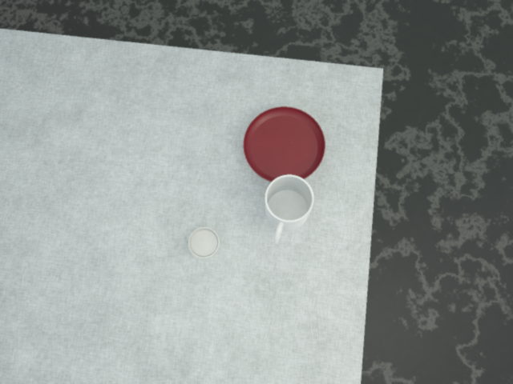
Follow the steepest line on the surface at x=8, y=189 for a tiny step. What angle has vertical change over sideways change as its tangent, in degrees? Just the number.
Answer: 0
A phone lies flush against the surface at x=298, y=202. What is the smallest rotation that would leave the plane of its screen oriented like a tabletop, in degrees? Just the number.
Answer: 0
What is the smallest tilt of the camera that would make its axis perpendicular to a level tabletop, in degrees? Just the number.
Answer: 14
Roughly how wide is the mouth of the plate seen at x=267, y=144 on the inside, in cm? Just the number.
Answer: 17.0
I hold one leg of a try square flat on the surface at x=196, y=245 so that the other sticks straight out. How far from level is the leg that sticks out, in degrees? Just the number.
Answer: 89
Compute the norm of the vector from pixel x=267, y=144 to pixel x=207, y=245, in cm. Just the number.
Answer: 25.1
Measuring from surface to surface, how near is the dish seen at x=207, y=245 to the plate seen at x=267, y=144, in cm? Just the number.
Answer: 14.7
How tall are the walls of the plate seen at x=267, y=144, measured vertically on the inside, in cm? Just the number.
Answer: 1.6
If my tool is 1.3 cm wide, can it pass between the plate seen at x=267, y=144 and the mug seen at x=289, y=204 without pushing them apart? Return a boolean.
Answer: False
